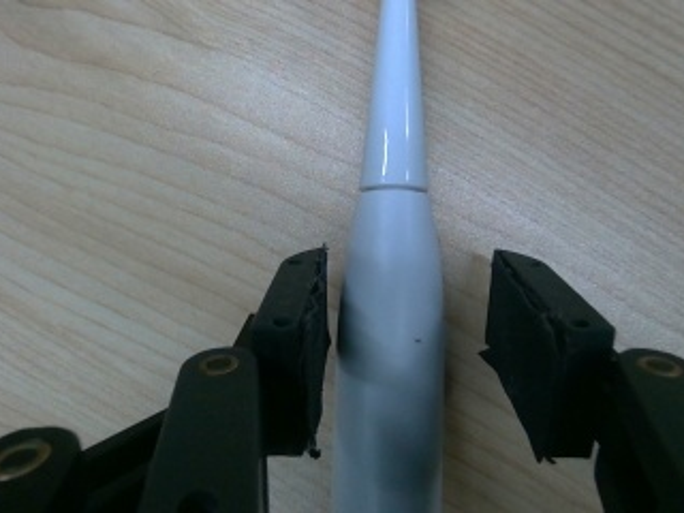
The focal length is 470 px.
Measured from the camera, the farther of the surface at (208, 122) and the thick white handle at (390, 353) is the surface at (208, 122).
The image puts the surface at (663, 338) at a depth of 10.7 cm.
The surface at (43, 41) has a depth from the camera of 13.4 cm.
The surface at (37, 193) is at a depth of 13.3 cm.
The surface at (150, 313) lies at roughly 12.7 cm from the camera.
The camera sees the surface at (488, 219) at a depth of 11.4 cm.
